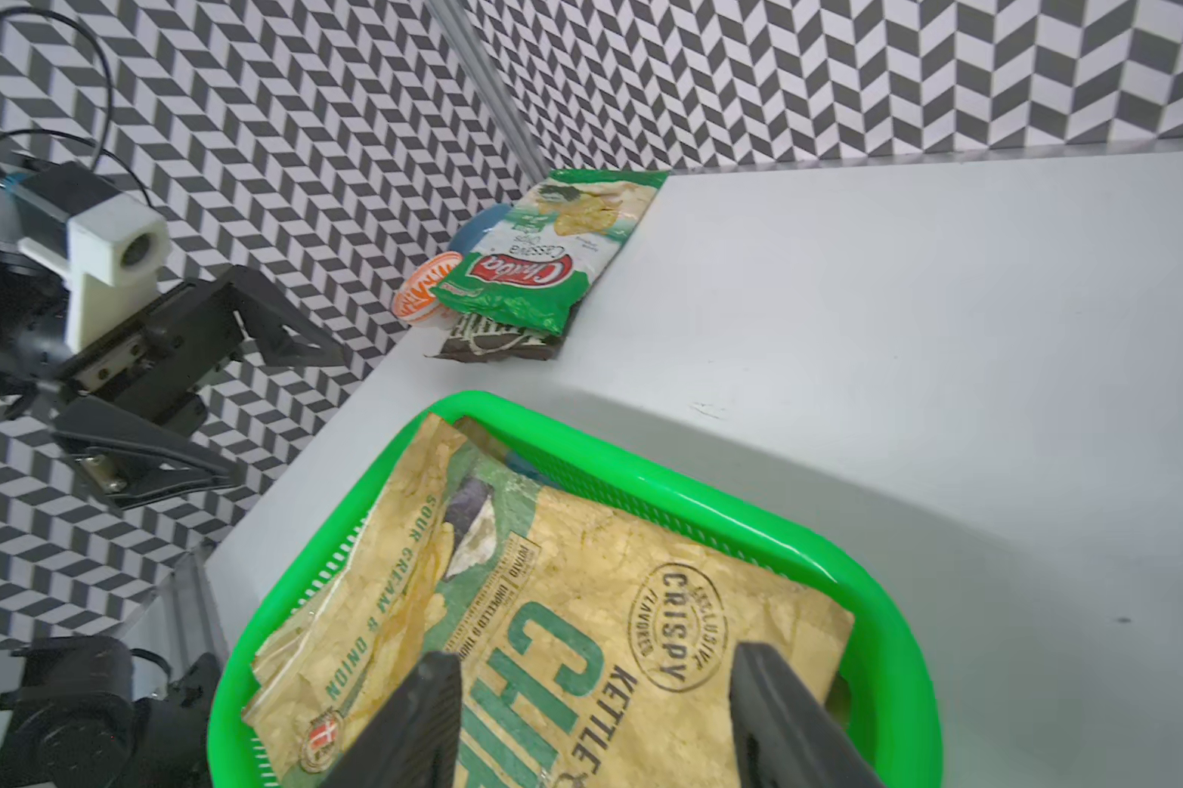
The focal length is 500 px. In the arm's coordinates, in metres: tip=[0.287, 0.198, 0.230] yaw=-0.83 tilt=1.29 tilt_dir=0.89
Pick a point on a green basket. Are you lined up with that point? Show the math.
Green basket: pixel (885, 673)
Going straight down, the gripper lands at: (725, 781)
Offset right in the picture ≈ 0.060 m
Offset up in the picture ≈ 0.026 m
Picture right, in the arm's axes = (cos(yaw), sin(yaw)) = (cos(-0.83), sin(-0.83)) = (0.675, -0.738)
Picture up, in the arm's axes = (-sin(yaw), cos(yaw)) = (0.738, 0.675)
Move = offset right × picture right + offset up × picture up = 0.060 × (0.675, -0.738) + 0.026 × (0.738, 0.675) = (0.060, -0.027) m
Target = tip + move = (0.287, 0.198) + (0.060, -0.027) = (0.347, 0.171) m
Length of the move = √(0.060² + (-0.027)²) = 0.066 m
Lined up (within 0.02 m)? 0.066 ≥ 0.02, so no
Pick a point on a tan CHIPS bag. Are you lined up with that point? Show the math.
Tan CHIPS bag: pixel (593, 616)
Going straight down, the gripper lands at: (725, 781)
Offset right in the picture ≈ -0.047 m
Offset up in the picture ≈ 0.060 m
Picture right, in the arm's axes = (cos(yaw), sin(yaw)) = (cos(-0.83), sin(-0.83)) = (0.675, -0.738)
Picture up, in the arm's axes = (-sin(yaw), cos(yaw)) = (0.738, 0.675)
Move = offset right × picture right + offset up × picture up = -0.047 × (0.675, -0.738) + 0.060 × (0.738, 0.675) = (0.013, 0.075) m
Target = tip + move = (0.287, 0.198) + (0.013, 0.075) = (0.300, 0.273) m
Length of the move = √(0.013² + 0.075²) = 0.076 m
Lined up (within 0.02 m)? 0.076 ≥ 0.02, so no
